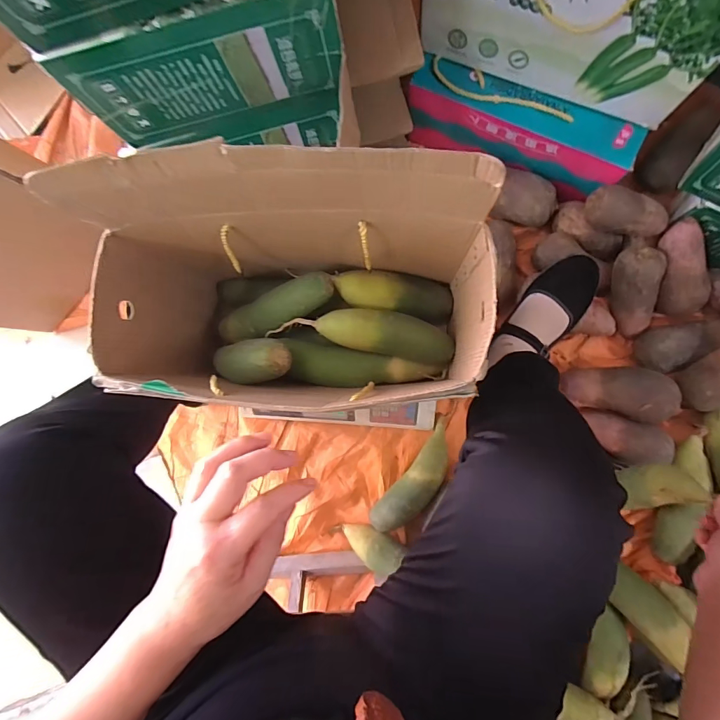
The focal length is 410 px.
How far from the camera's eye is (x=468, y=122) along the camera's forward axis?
2.007ft

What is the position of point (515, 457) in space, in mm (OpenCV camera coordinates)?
(109, 68, 286)

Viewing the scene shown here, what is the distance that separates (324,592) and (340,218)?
636 mm

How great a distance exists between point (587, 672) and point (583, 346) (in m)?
0.502

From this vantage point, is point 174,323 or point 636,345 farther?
point 636,345

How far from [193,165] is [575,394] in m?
0.599

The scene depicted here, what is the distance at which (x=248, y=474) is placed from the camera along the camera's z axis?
0.267 meters

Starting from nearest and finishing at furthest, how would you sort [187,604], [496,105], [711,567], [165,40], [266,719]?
1. [187,604]
2. [266,719]
3. [165,40]
4. [711,567]
5. [496,105]

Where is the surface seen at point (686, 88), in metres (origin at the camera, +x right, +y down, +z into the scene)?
(0.390, -0.324, 0.485)

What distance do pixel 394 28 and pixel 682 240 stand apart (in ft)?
1.602

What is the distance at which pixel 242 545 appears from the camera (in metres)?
0.254

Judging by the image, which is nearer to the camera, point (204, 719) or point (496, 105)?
point (204, 719)

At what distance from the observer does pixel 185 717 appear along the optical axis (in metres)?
0.344

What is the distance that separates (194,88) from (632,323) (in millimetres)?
674

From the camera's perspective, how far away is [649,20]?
435 millimetres

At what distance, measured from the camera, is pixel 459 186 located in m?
0.302

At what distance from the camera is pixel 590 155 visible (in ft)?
1.852

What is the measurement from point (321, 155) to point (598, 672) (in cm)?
78.7

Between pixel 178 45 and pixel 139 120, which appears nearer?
pixel 178 45

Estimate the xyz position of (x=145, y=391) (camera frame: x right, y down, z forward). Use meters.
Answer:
(-0.199, 0.029, 0.378)

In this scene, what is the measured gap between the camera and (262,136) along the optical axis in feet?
1.664

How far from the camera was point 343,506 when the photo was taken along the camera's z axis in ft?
2.307

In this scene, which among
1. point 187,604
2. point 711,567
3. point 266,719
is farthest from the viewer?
point 711,567
